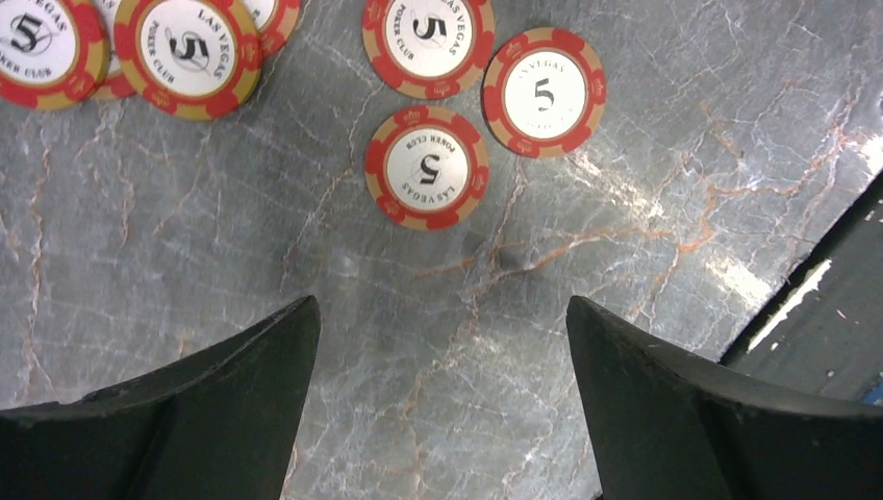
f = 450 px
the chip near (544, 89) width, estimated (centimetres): 4.0
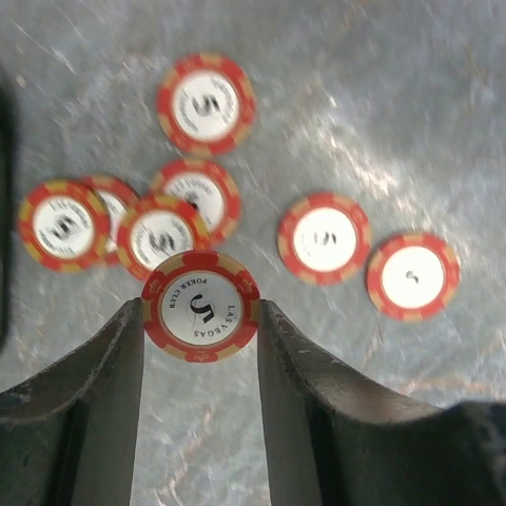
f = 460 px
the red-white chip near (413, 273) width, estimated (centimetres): 4.0
